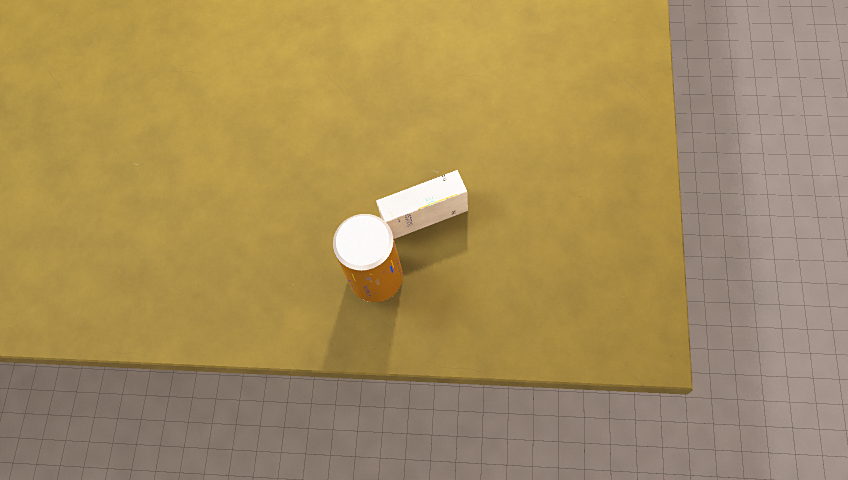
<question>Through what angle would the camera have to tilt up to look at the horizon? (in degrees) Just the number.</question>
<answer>68</answer>
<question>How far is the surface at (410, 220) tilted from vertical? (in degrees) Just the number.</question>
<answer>0</answer>
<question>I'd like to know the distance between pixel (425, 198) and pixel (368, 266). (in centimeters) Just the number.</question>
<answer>14</answer>
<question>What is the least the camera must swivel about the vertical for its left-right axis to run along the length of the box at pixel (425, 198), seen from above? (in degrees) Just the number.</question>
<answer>21</answer>
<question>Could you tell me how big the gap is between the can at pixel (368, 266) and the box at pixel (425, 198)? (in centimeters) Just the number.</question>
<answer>2</answer>
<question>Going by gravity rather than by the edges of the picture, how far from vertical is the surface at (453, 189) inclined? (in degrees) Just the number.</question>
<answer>89</answer>
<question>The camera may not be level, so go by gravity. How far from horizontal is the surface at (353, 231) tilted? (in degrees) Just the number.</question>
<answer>0</answer>
